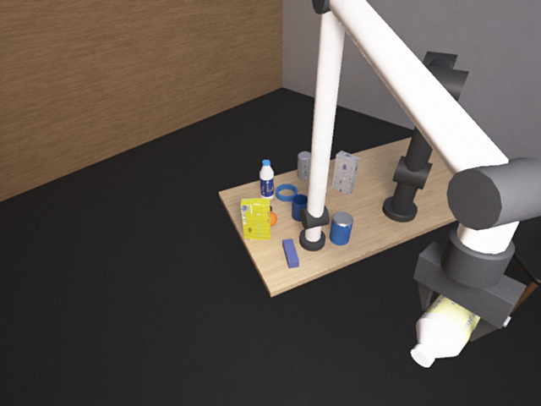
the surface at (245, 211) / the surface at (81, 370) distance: 1.3 metres
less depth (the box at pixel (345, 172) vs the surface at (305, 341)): the box at pixel (345, 172)
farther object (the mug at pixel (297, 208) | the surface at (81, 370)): the surface at (81, 370)
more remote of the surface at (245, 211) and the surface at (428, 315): the surface at (245, 211)
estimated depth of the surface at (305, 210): 1.0 metres
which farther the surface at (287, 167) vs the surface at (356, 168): the surface at (287, 167)
